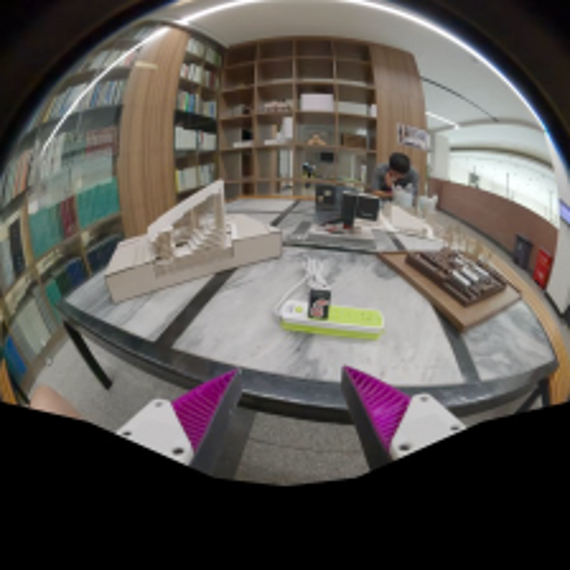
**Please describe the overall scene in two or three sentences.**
The image shows an indoor room with marble-patterned tables holding architectural-style models, a power strip and several dark objects. Tall shelves, some filled with books, line the left side and the back, and a person with dark hair is behind the tables. Two gripper fingers with magenta ridged surfaces are visible in the foreground.

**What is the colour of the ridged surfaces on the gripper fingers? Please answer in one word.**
Magenta

**Depth reading at the yellow-green power strip @ (334, 321) in mm? Leave out the unit.**
393

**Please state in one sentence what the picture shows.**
The picture shows a wide-angle view from a gripper facing a marble-patterned table with models and a power strip in a room lined with bookshelves.

**The grey marble-look table @ (243, 319) is how far from the camera in mm? Leave out the unit.**
444

**Give me the direct distance from the point @ (357, 207) to the yellow-green power strip @ (334, 321). Measure in mm. Leave out the unit.**
622

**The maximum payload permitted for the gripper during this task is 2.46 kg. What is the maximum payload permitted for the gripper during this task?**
2.46 kg

**What is the depth value of the point @ (293, 314) in mm? Leave out the unit.**
413

